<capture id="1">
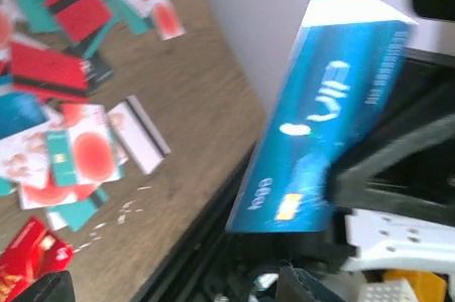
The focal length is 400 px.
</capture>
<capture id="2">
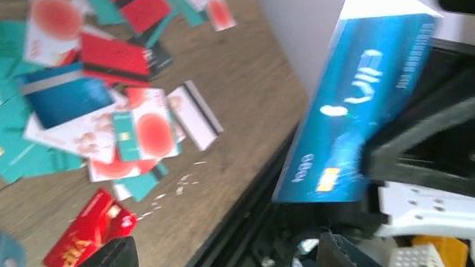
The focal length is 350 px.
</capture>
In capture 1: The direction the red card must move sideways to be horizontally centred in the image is right.
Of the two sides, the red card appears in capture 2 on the left.
